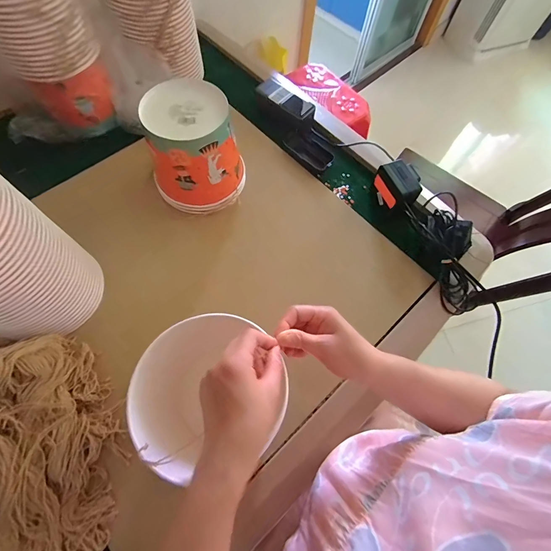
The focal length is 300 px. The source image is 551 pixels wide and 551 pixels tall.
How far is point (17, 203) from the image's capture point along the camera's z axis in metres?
0.348

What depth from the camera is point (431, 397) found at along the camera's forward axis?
1.160 feet

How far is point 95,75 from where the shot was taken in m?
0.545

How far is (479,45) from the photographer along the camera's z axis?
2.097 metres

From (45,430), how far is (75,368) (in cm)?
7.9

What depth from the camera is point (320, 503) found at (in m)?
0.347

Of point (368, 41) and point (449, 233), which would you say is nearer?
point (449, 233)

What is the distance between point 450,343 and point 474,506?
1.125 meters

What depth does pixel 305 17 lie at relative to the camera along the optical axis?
46.12 inches

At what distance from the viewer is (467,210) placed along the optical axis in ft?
3.298

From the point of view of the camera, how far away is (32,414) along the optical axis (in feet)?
1.212

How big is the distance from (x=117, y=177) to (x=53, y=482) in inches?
19.73

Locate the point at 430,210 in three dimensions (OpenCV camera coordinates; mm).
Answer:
(297, -124, 579)

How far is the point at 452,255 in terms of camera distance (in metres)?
0.500

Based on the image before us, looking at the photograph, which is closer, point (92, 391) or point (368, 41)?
point (92, 391)

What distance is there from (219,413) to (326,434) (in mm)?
275

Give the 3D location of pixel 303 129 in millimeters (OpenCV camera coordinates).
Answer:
(58, -304, 633)

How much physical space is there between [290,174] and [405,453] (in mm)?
482

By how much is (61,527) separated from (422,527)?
1.281 ft

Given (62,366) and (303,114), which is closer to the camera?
(62,366)

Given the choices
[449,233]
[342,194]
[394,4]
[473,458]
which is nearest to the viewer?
[473,458]

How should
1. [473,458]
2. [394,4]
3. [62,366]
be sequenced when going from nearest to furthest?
[473,458]
[62,366]
[394,4]

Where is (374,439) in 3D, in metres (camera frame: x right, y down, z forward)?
(0.134, 0.223, 0.411)
